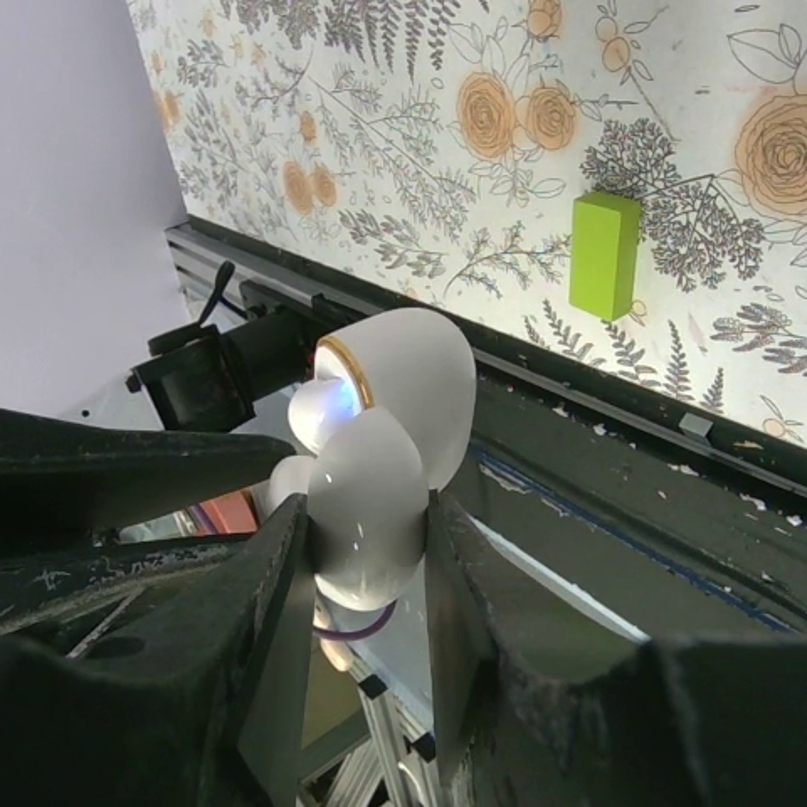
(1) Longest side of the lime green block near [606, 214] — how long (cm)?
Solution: 5.2 cm
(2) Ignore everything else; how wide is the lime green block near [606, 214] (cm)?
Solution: 2.6 cm
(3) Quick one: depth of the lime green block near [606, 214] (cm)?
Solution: 29.3 cm
